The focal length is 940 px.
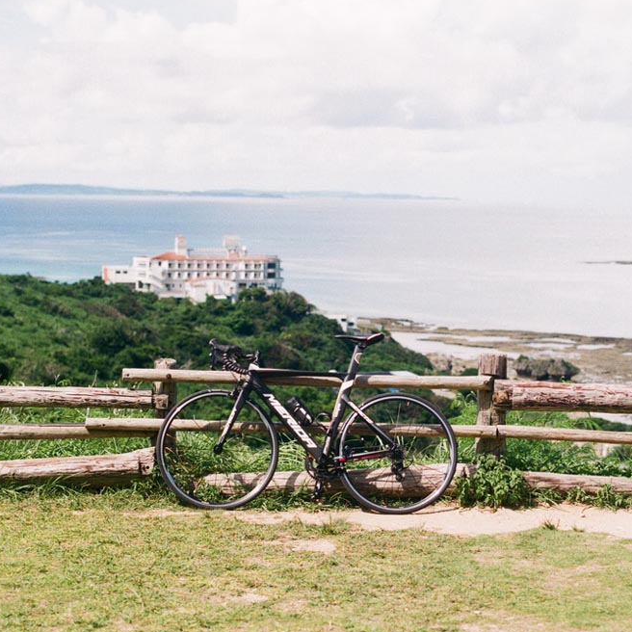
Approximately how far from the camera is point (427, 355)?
6070 cm

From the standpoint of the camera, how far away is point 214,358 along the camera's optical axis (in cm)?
736

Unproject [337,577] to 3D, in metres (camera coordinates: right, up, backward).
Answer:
(0.13, -1.55, -5.59)

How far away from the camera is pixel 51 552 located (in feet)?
19.5

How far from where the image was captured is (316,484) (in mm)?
7272

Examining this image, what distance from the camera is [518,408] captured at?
7.63 m

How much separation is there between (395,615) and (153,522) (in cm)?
228

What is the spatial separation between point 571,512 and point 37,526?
400cm

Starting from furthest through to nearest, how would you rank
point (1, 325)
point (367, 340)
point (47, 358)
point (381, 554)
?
point (1, 325)
point (47, 358)
point (367, 340)
point (381, 554)

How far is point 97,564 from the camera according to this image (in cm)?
571

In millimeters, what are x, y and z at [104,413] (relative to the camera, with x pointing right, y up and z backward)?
(-2119, -980, -9395)

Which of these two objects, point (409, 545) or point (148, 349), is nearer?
point (409, 545)

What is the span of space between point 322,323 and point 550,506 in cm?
6204

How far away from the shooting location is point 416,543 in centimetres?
634

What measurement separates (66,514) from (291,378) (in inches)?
77.7

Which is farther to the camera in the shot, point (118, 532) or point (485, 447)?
point (485, 447)

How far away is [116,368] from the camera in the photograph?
39.6 meters

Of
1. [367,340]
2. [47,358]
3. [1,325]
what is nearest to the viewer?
[367,340]

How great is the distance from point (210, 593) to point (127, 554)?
0.88 m

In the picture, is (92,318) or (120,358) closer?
(120,358)

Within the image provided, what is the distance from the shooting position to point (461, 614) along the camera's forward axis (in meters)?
5.01

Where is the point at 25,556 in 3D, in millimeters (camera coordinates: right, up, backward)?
(-1812, -1499, -5853)

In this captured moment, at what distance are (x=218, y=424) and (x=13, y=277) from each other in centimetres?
6733
